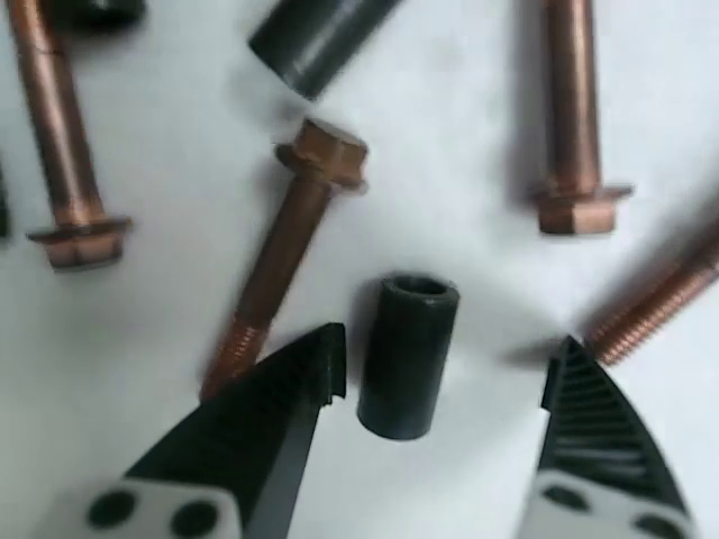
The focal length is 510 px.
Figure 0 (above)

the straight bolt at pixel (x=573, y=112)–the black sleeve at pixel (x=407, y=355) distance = 0.058 meters
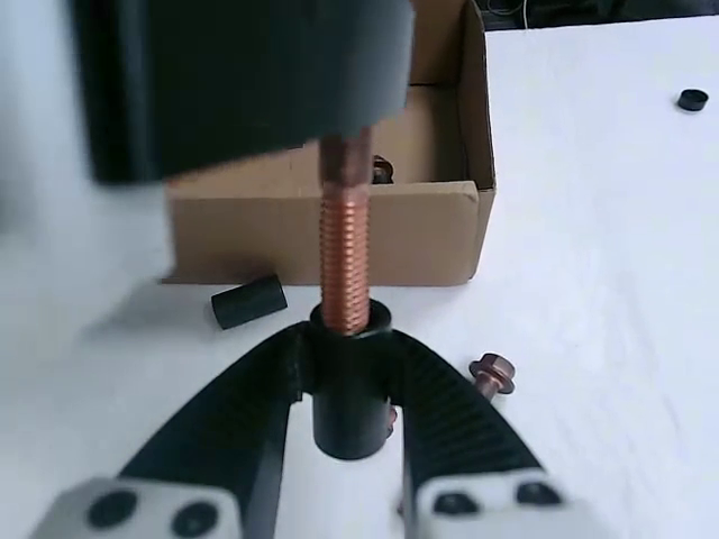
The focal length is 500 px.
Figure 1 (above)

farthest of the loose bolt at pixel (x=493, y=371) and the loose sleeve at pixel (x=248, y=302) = The loose sleeve
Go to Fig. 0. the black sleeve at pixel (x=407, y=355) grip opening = 0.018 meters
